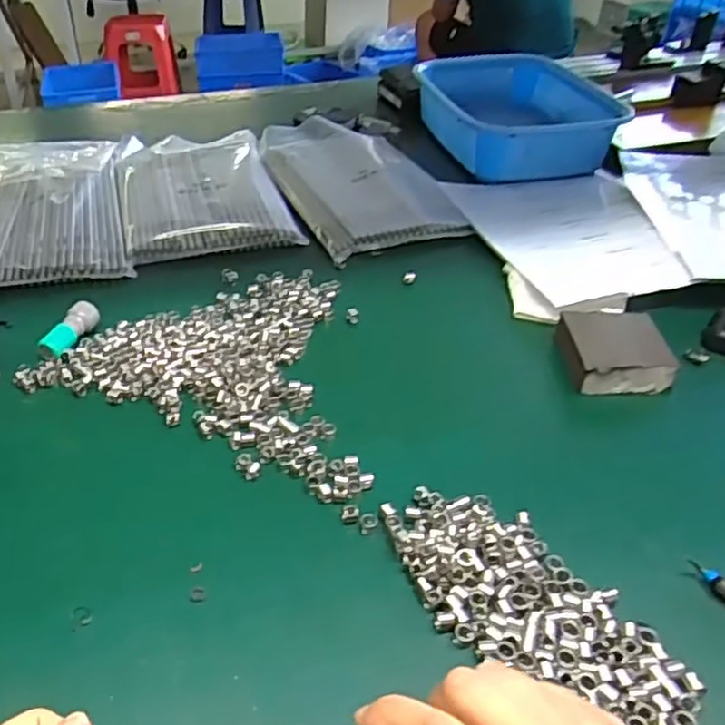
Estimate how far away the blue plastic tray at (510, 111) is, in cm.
91.3
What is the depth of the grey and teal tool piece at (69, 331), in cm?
58.1
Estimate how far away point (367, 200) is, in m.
0.813
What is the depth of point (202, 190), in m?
0.803
